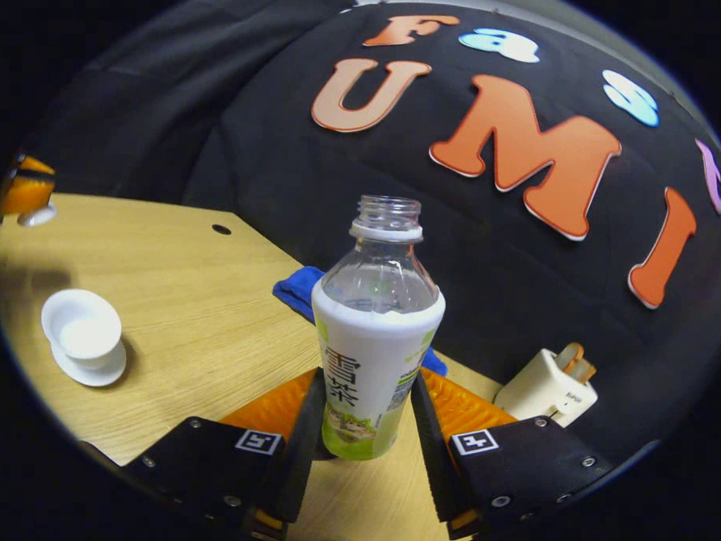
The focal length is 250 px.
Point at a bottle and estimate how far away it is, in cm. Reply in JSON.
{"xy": [376, 296], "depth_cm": 9.0}
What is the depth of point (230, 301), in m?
0.343
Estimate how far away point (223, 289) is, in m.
0.360
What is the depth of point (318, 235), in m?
0.569
